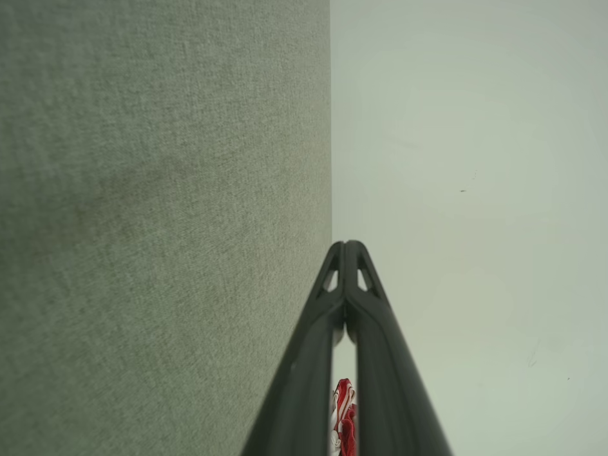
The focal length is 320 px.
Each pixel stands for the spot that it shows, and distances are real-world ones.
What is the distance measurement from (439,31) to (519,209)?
0.217m

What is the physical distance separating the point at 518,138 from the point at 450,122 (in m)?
0.069

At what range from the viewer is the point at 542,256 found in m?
0.311

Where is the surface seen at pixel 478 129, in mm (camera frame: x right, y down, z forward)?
(179, -101, 302)

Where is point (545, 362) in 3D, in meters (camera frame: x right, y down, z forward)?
(0.337, 0.191, 0.402)

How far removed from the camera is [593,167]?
0.276m

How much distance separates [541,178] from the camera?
11.51 inches

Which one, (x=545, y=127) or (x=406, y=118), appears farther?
(x=406, y=118)

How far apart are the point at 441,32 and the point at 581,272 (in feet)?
1.013

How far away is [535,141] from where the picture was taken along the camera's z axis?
287 millimetres

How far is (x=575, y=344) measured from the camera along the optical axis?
1.105 feet

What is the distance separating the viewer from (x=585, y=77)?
26.5cm

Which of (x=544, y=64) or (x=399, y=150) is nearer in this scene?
(x=544, y=64)

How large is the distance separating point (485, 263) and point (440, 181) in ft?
0.355

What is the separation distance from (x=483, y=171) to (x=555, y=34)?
6.39 inches

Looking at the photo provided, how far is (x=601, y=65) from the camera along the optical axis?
255 mm

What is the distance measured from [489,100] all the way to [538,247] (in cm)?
16.5

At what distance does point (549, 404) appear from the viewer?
431mm

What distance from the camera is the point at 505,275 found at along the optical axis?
0.332 meters

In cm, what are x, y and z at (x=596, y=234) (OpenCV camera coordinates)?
(31.0, 0.7, 29.5)
